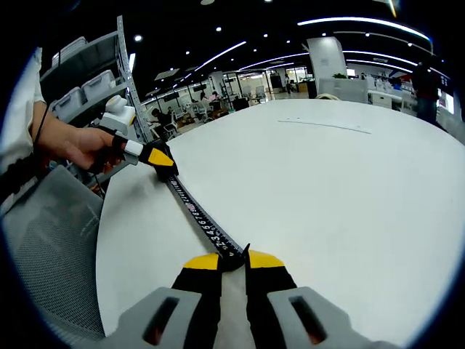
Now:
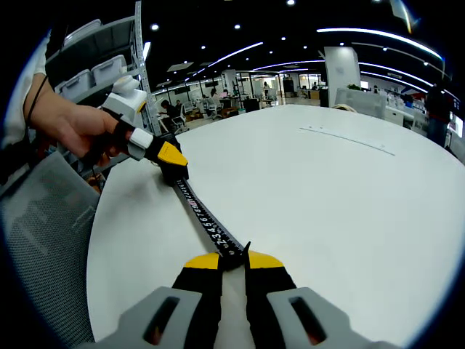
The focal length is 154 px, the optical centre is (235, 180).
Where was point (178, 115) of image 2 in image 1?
[169, 123]
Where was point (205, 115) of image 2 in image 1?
[196, 119]
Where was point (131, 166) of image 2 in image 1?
[130, 170]
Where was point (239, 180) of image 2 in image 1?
[221, 170]
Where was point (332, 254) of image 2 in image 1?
[295, 217]
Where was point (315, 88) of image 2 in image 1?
[303, 81]
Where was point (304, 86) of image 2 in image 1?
[291, 81]
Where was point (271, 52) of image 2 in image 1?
[255, 50]
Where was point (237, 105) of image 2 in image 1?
[226, 106]
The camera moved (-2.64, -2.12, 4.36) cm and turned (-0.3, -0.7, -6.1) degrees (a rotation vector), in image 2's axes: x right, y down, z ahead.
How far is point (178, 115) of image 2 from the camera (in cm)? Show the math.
Match in image 1: (169, 123)
Lens distortion: too large to triangulate
Depth by eye ≈ 393.5 cm
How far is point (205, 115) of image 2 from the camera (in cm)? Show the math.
Match in image 1: (196, 119)
Lens distortion: too large to triangulate
Depth by eye ≈ 532.3 cm
